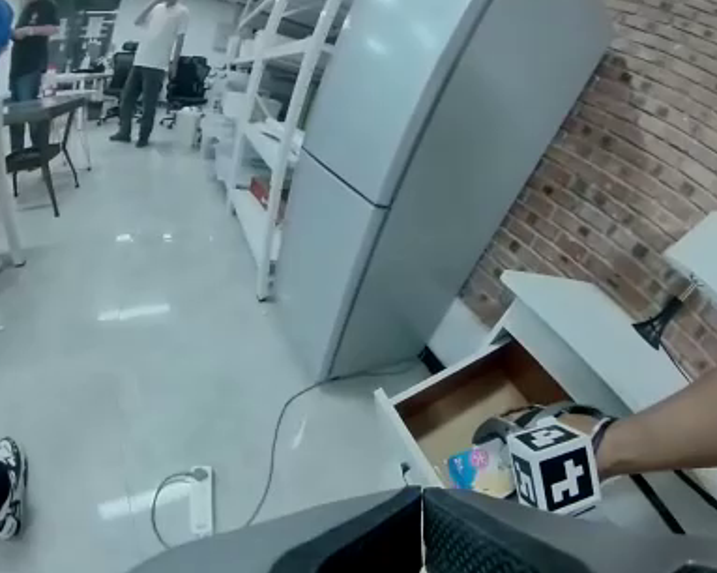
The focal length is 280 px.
Give the depth of the point at (251, 270) relative to the camera. A rough figure will do. Say it as you would aloud.
one hundred forty-nine centimetres
Please compare the point at (624, 321) and the point at (358, 411) and say which is nearer to the camera.
the point at (624, 321)
How far into the scene is the point at (244, 317), counting from the camera? A rough figure will do. Say it as you would aloud.
one hundred twenty-one centimetres
Find the real distance, not the image one, between the point at (251, 270) and the point at (203, 433). A rough figure will do. Say it as you would aloud.
ninety centimetres
Could you figure out which of the point at (399, 165) and the point at (435, 418) is farther away?
the point at (399, 165)
What distance separates the point at (203, 433) from the camera? A rough figure will do. Say it as you would aloud.
seventy-four centimetres
